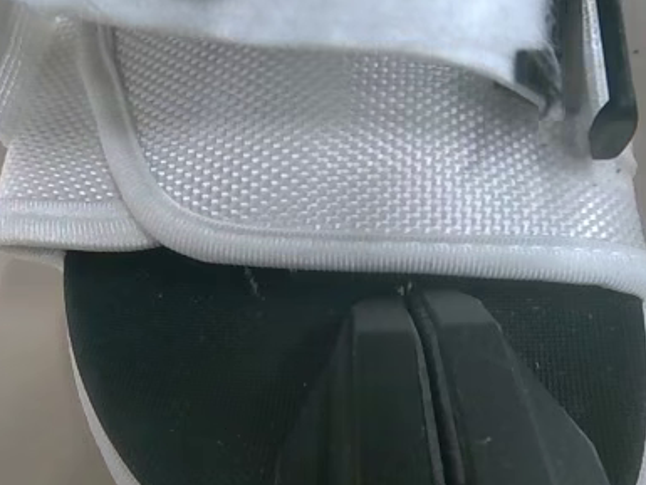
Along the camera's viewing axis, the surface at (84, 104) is 4.2 inches out.
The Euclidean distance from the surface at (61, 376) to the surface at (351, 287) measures 1.9 inches.
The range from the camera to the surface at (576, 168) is 3.8 inches.
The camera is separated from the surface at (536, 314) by 3.6 inches.
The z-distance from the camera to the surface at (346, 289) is 3.6 inches.
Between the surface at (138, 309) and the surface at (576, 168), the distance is 2.7 inches.
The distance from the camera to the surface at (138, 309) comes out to 3.9 inches.
